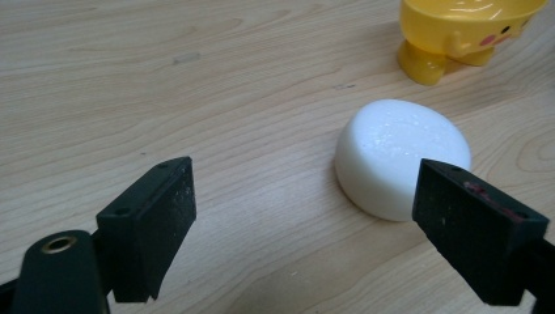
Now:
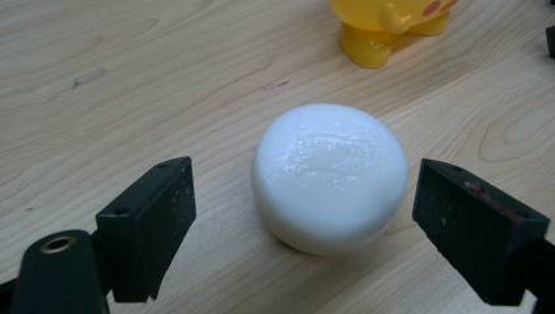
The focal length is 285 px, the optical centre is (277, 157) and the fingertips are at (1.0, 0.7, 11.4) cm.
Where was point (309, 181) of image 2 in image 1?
[396, 153]
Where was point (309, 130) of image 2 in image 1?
[393, 116]
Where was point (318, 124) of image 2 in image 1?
[400, 114]
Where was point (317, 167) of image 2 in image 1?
[402, 144]
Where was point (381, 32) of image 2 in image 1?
[440, 55]
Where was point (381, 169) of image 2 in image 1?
[451, 152]
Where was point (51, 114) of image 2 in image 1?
[156, 82]
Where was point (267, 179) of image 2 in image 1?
[362, 147]
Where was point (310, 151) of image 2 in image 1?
[395, 132]
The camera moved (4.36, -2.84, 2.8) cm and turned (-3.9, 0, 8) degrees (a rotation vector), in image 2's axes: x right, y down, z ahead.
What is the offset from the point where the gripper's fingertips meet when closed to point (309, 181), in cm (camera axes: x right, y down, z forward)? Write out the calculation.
Match in image 1: (396, 153)
Lens distortion: small
Without the rotation = (396, 153) rotated by (3.9, 0, -8) degrees = (394, 117)
Disparity in x = 394 - 309 = 85 px
Pixels from centre = 394 - 277 = 117 px
Depth = (focal length · move right - pixels from centre · move ahead) / disparity = (285 · 4.36 - 117 · 2.8) / 85 = (1242.6 - 327.6) / 85 = 915 / 85 = 10.8 cm
Right of the camera = (x - centre x) · depth / focal length = (309 - 277) · 10.8 / 285 = 1.2 cm
Down from the camera = (y - centre y) · depth / focal length = (181 - 157) · 10.8 / 285 = 0.9 cm
From the fingertips = (right, down, depth) - fingertips = (1.2, 0.9, 10.8) - (1.0, 0.7, 11.4) = (0.2, 0.2, -0.6) cm
Between the fingers? yes
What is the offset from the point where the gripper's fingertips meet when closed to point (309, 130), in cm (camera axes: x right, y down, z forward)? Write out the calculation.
Match in image 1: (393, 116)
Lens distortion: small
Without the rotation = (393, 116) rotated by (3.9, 0, -8) degrees = (386, 80)
Disparity in x = 386 - 309 = 77 px
Pixels from centre = 386 - 277 = 109 px
Depth = (focal length · move right - pixels from centre · move ahead) / disparity = (285 · 4.36 - 109 · 2.8) / 77 = (1242.6 - 305.2) / 77 = 937.4 / 77 = 12.2 cm
Right of the camera = (x - centre x) · depth / focal length = (309 - 277) · 12.2 / 285 = 1.4 cm
Down from the camera = (y - centre y) · depth / focal length = (130 - 157) · 12.2 / 285 = -1.2 cm
From the fingertips = (right, down, depth) - fingertips = (1.4, -1.2, 12.2) - (1.0, 0.7, 11.4) = (0.4, -1.9, 0.8) cm
Between the fingers? maybe
